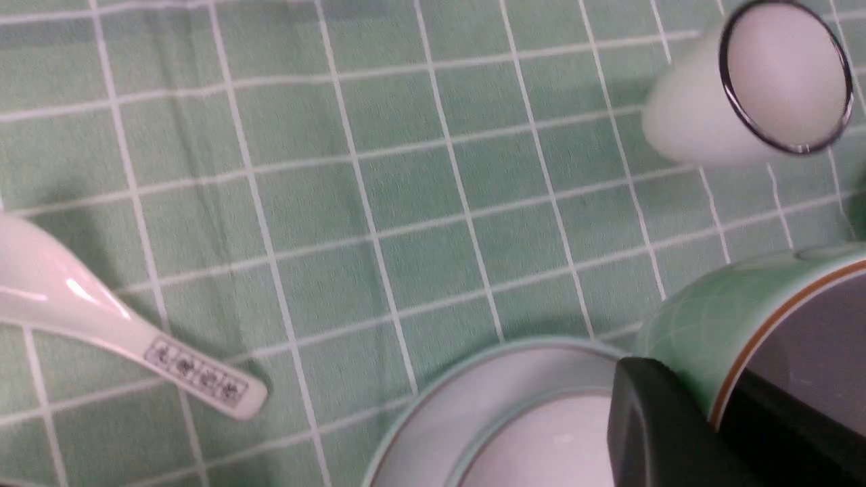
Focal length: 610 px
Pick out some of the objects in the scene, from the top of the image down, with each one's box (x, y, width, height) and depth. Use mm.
1. white cup: [643, 0, 209, 165], 274 mm
2. white ceramic spoon: [0, 212, 268, 207], 219 mm
3. white plate: [362, 338, 260, 149], 259 mm

